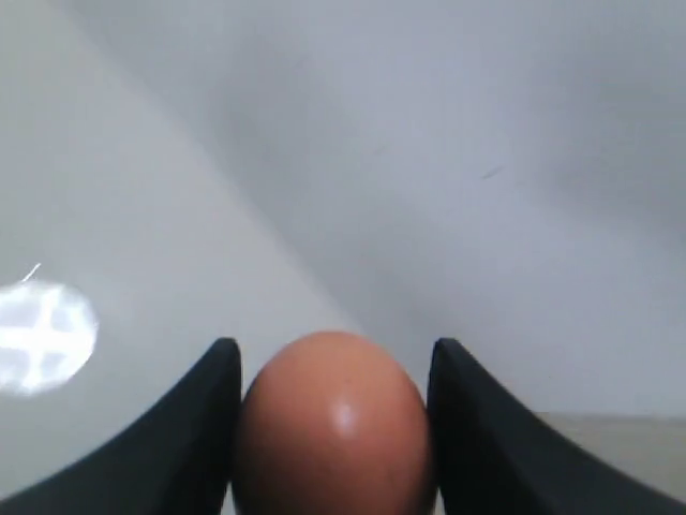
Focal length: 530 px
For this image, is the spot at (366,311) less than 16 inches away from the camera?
no
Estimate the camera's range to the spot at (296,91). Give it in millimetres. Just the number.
537
